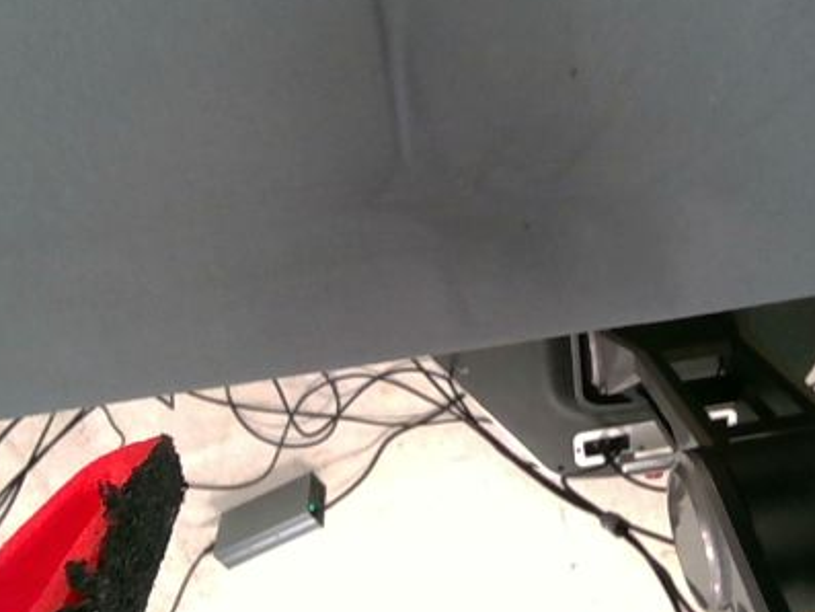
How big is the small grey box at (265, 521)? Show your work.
True size ≈ 22.4 cm
Endpoints: (214, 545), (325, 493)
Size in the image = √((325 − 214)² + (545 − 493)²) = 123 px
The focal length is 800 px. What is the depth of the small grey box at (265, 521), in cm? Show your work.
Distance = focal length × true size ÷ size in the image = 800 × 22.4 ÷ 123 = 145.7 cm
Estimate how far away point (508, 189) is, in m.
0.23
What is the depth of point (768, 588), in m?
0.46
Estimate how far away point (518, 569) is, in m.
1.64
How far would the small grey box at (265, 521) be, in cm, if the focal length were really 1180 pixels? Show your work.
Distance = focal length × true size ÷ size in the image = 1180 × 22.4 ÷ 123 = 214.9 cm
